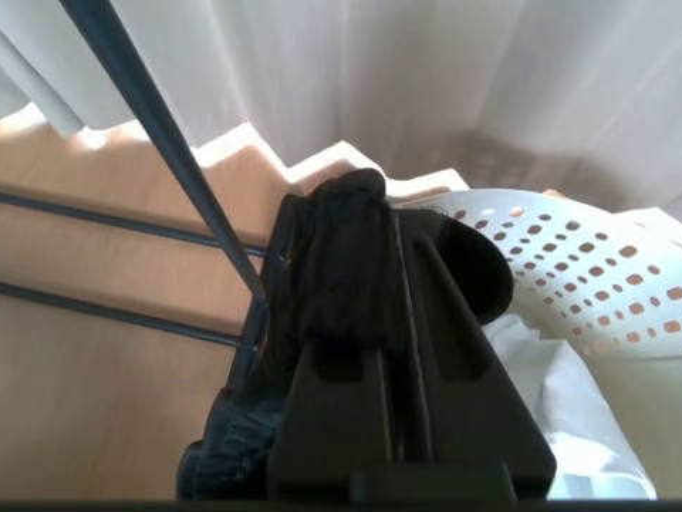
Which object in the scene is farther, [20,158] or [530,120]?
[20,158]

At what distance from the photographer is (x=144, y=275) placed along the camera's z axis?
32.93 inches

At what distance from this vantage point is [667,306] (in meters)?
0.550

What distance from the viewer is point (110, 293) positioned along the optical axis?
82.1cm

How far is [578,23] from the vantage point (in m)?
0.490

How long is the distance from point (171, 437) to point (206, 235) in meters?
0.349

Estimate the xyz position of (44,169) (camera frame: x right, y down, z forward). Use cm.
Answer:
(-58.9, -17.1, 92.0)

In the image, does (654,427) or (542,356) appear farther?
(542,356)

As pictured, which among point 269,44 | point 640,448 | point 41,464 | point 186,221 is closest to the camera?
point 640,448

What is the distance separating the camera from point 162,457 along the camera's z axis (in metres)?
0.725

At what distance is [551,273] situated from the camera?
0.670 m

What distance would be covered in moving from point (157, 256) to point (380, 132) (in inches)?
18.05

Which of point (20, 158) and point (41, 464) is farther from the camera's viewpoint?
point (20, 158)

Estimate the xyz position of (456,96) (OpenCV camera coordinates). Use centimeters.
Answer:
(16.3, -22.6, 65.1)

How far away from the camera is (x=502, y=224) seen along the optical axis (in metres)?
0.593

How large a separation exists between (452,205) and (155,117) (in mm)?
344

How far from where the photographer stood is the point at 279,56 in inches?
24.88

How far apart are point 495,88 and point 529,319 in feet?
1.208

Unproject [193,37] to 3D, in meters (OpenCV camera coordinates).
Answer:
(-0.218, -0.323, 0.684)

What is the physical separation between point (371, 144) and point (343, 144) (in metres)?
0.069

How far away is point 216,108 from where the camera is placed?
2.706 feet

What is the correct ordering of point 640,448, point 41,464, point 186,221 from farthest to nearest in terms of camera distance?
1. point 186,221
2. point 41,464
3. point 640,448

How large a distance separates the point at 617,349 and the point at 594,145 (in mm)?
291
